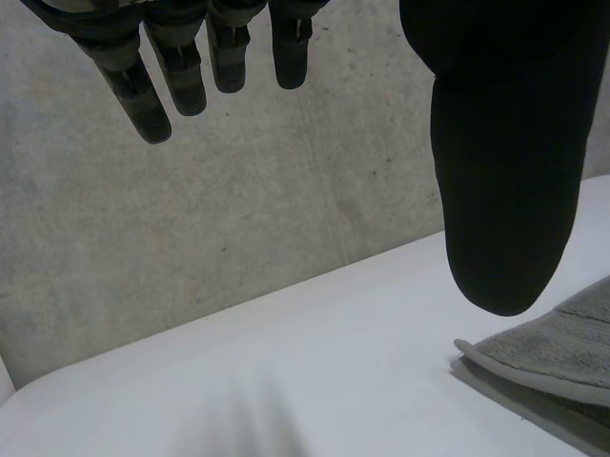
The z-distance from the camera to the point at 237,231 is 64.5 cm.
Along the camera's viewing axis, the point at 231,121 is 62.9 cm out.
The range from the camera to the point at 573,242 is 48.2 cm.
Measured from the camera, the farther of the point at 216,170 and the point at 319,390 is the point at 216,170.
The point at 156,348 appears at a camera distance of 54.9 cm.
